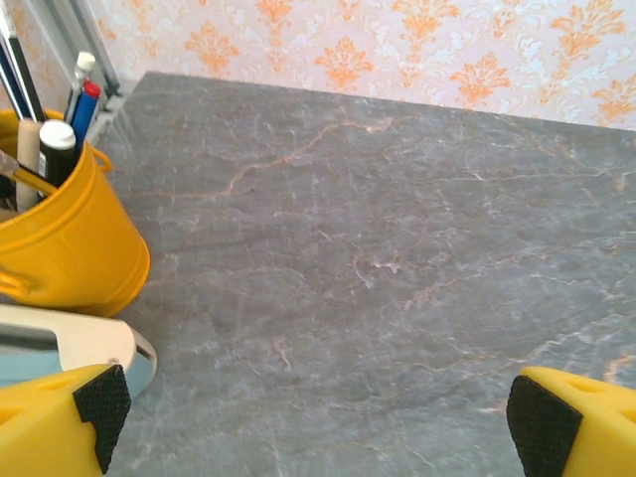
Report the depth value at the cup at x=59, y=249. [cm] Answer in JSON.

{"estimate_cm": 21.5}

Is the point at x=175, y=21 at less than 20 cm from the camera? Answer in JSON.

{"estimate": false}

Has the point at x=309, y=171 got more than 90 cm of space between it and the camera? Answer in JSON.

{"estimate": false}

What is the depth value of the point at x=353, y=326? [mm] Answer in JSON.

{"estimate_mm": 283}

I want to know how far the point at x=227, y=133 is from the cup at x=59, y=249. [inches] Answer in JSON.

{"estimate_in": 8.7}

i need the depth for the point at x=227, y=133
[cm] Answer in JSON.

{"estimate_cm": 39.6}

